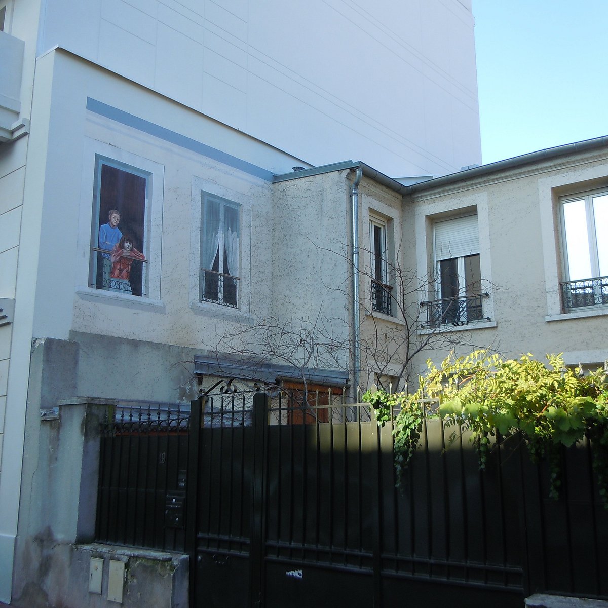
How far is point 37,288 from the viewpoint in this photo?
31.4ft

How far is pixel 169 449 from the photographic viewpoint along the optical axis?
26.1 ft

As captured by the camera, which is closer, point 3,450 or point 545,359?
point 3,450

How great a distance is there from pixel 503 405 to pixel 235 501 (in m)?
3.34

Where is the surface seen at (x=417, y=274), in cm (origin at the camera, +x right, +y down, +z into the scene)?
(225, -58, 1385)

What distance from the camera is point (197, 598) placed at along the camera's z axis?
7250 millimetres

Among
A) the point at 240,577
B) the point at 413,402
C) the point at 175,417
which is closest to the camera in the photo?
the point at 413,402

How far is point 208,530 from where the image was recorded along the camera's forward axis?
7.38 meters

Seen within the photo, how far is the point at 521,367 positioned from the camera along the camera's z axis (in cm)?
518

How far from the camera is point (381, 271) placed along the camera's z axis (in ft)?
44.8

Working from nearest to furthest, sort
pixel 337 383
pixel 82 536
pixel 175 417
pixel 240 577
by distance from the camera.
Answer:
1. pixel 240 577
2. pixel 82 536
3. pixel 175 417
4. pixel 337 383

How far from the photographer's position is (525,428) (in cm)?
493

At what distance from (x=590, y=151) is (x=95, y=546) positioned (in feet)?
32.5

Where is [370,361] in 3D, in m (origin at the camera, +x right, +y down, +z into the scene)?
(1.20, 1.04, 12.70)

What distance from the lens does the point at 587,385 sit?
500cm

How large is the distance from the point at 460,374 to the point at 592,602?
6.12 ft

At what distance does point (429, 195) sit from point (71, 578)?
9.45 m

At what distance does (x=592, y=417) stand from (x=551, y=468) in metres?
0.49

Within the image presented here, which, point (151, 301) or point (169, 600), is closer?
point (169, 600)

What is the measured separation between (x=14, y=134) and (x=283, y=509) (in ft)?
24.1

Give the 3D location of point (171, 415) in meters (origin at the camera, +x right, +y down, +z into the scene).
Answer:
(-1.93, 1.63, 10.16)

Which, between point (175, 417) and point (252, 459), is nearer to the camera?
point (252, 459)

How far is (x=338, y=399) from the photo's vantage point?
1207 centimetres
